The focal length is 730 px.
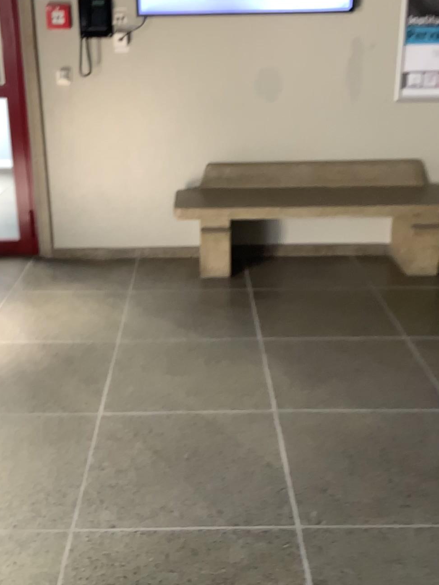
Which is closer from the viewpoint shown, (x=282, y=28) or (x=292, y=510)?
(x=292, y=510)

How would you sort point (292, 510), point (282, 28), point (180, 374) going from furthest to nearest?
point (282, 28) → point (180, 374) → point (292, 510)

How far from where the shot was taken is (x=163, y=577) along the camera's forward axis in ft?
6.69

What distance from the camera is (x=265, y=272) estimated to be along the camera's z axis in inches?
173

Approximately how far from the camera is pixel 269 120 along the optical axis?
4.46m

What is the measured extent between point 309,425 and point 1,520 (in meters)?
1.15

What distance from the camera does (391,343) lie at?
136 inches

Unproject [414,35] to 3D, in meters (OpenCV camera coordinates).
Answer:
(1.15, -1.51, 4.29)

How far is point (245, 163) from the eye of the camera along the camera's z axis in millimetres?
4536

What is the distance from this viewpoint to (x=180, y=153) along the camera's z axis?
14.8ft

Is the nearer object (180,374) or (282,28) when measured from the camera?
(180,374)

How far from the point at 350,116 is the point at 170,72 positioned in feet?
3.71

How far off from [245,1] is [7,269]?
2.14 m

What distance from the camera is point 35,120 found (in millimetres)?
4393

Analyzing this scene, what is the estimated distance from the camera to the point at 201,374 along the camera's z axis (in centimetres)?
316

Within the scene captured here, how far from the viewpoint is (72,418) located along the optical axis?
282cm

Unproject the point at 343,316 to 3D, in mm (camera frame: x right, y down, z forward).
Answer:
(632, 122, 3766)

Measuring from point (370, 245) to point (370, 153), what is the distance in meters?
0.59

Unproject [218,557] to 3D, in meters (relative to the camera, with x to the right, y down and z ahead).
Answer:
(0.00, 0.75, 2.12)

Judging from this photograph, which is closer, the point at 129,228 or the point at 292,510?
the point at 292,510

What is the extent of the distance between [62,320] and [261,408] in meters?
1.29

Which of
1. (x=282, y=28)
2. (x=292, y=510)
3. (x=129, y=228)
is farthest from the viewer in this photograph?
(x=129, y=228)

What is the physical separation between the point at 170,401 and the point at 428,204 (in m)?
2.31
